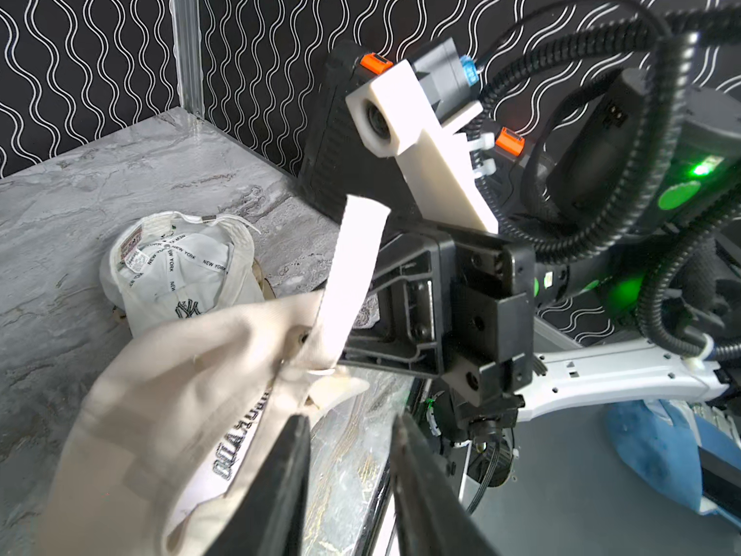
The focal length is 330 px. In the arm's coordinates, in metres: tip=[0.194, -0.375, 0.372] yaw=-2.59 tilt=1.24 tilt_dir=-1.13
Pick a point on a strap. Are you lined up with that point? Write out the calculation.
Strap: at (354, 264)
Spot straight below the gripper: (252, 536)
Error right in the picture ≈ -0.002 m
Error up in the picture ≈ 0.050 m
Picture right, in the arm's axes = (cos(yaw), sin(yaw)) = (cos(-2.59), sin(-2.59)) = (-0.852, -0.524)
Picture up, in the arm's axes = (-sin(yaw), cos(yaw)) = (0.524, -0.852)
Move = error right * picture right + error up * picture up = -0.002 * (-0.852, -0.524) + 0.050 * (0.524, -0.852) = (0.028, -0.042) m
New position = tip + move = (0.194, -0.375) + (0.028, -0.042) = (0.222, -0.417) m
Distance to move = sqrt(0.028^2 + (-0.042)^2) = 0.050 m
Lined up (within 0.02 m)? 0.050 >= 0.02, so no
